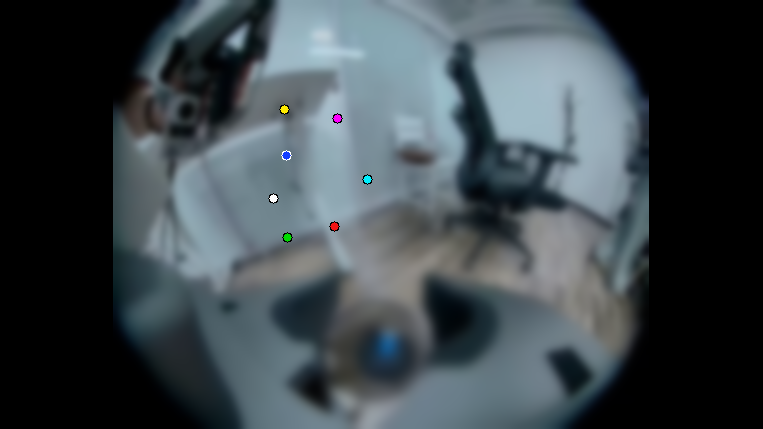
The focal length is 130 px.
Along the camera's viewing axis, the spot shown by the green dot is 92.4 centimeters out.
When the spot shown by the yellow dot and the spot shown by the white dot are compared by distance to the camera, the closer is the spot shown by the yellow dot.
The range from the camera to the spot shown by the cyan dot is 115.0 centimeters.
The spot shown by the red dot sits 108.9 centimeters from the camera.
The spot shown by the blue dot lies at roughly 73.7 centimeters from the camera.
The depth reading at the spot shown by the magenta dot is 81.6 centimeters.
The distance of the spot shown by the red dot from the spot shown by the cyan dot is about 52.7 centimeters.
